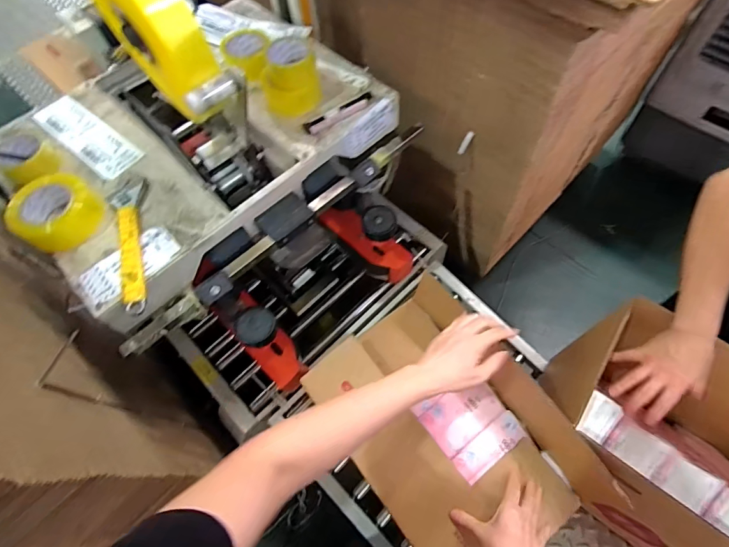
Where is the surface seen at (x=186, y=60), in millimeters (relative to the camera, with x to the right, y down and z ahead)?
(-226, -271, 520)

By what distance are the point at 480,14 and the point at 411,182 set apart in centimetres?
64.7

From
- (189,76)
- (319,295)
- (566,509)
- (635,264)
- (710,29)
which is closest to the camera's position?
(189,76)

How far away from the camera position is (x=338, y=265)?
112.2 cm

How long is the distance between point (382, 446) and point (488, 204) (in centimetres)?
72.8

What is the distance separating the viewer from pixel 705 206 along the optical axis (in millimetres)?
542

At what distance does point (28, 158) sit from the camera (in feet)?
2.613

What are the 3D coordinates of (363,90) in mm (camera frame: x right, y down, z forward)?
(0, -373, 825)

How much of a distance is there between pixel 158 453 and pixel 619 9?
1022 mm

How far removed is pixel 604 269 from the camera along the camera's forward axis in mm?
1646

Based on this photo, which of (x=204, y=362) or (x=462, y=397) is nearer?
(x=462, y=397)

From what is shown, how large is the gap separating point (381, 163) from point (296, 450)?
57.0 centimetres

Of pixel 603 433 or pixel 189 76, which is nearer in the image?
pixel 189 76

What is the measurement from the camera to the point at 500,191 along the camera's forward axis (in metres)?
1.047

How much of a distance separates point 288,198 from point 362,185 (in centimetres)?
14.6

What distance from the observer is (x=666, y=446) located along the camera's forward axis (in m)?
0.649

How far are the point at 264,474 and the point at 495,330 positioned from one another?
0.352m

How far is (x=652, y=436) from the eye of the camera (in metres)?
0.659

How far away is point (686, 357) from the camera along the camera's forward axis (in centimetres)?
58.8

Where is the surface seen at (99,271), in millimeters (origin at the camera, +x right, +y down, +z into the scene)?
(-437, -3, 681)

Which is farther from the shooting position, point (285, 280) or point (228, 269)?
point (285, 280)

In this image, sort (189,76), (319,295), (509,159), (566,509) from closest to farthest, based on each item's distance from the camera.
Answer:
1. (189,76)
2. (566,509)
3. (509,159)
4. (319,295)

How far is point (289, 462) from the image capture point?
0.407 meters
